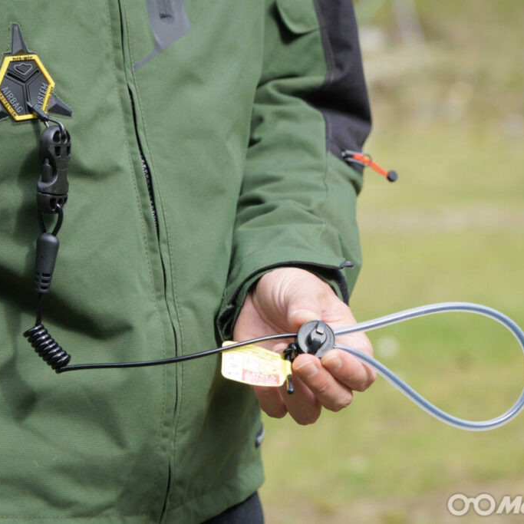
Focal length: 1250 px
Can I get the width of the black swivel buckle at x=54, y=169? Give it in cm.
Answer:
1.8
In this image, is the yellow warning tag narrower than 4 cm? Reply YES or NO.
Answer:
YES
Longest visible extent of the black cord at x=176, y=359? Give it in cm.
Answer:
17.3
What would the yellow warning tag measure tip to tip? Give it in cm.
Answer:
5.2
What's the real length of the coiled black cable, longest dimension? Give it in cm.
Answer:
3.6
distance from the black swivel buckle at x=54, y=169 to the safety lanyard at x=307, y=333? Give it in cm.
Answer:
21.5
